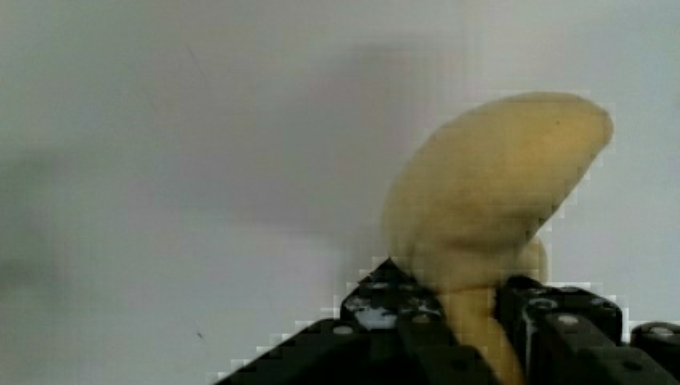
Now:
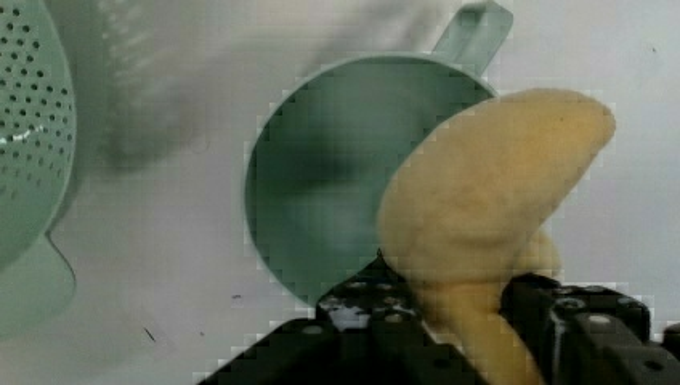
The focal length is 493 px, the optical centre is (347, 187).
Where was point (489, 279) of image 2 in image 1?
moved
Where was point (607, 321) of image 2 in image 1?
on the gripper
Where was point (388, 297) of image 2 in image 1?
on the gripper
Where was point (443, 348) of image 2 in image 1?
on the gripper
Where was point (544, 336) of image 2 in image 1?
on the gripper
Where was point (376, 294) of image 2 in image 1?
on the gripper
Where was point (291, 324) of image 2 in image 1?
on the gripper
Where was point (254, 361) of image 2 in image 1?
on the gripper
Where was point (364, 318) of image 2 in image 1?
on the gripper
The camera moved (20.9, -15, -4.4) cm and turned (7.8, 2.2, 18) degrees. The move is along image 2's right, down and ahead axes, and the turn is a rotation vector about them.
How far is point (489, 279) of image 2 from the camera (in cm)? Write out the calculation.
Match in image 1: it moved, so can't triangulate
Estimated depth ≈ 14.0 cm
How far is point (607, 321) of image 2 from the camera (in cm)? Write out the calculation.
Match in image 1: it moves with the camera, so can't triangulate
Estimated depth ≈ 11.2 cm
